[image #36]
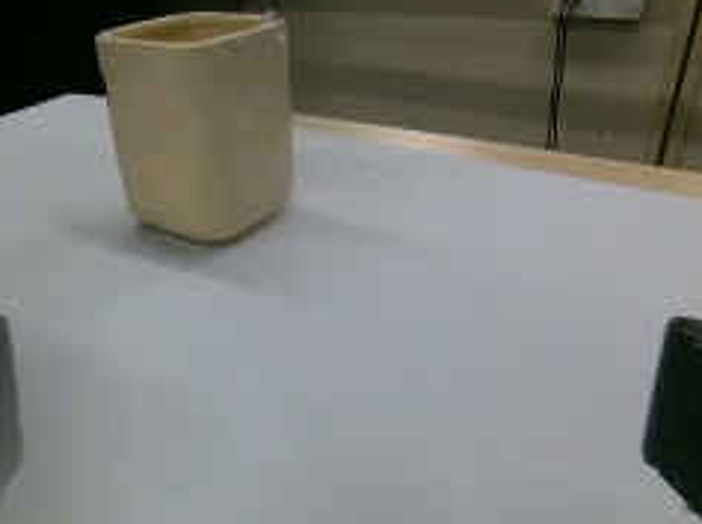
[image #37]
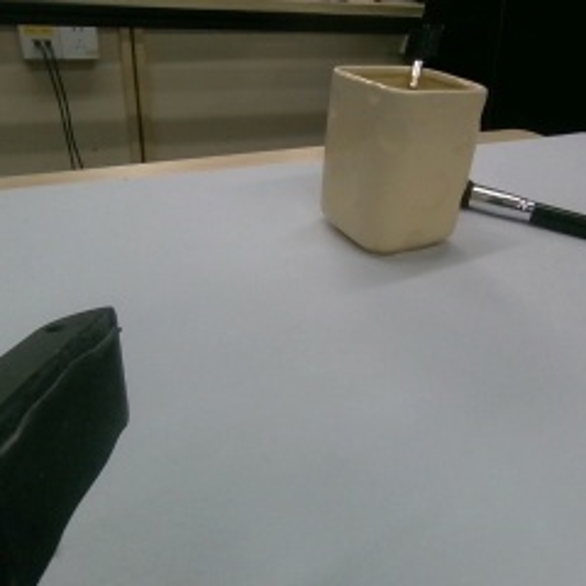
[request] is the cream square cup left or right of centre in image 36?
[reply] Left
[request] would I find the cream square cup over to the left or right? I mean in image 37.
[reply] Right
